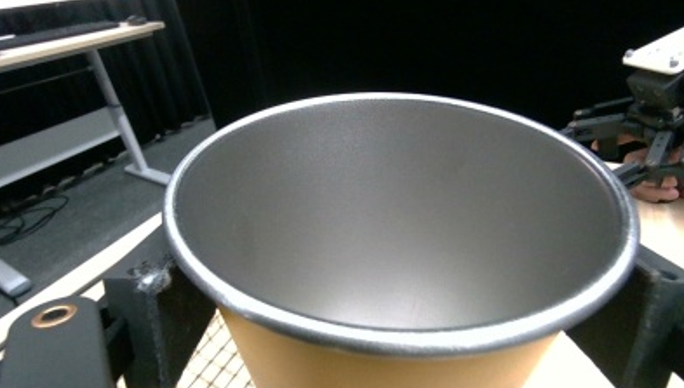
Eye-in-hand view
### Is the cup at x=401, y=237 nearer the camera than point x=14, y=188, or is it the reverse? Answer in JSON.
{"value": "cup at x=401, y=237"}

### Which is closer to the camera if you compare point x=237, y=77 and point x=427, y=334? Answer in JSON.
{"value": "point x=427, y=334"}

### Less than 3000 mm between the lens and point x=39, y=253? Answer in JSON.
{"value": true}

### what's the gap in depth from point x=415, y=267 to point x=147, y=124
(in mm) Answer in JSON.
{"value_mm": 2209}

### Can you tell how far point x=554, y=240 is from the camera in mm? Answer in JSON.
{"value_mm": 74}

